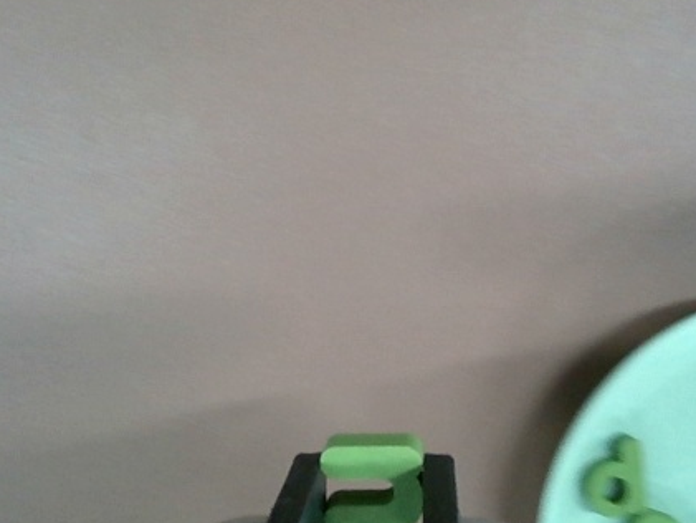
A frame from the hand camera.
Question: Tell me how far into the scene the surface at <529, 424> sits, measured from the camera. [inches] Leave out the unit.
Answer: 10.2

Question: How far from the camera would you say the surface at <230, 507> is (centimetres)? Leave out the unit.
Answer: 27.0

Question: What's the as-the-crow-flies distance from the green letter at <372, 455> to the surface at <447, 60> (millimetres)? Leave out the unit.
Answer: 163

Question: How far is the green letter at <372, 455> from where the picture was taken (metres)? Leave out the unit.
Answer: 0.141

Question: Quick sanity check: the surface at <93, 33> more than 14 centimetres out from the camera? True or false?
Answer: true

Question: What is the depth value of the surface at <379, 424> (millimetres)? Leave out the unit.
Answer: 263

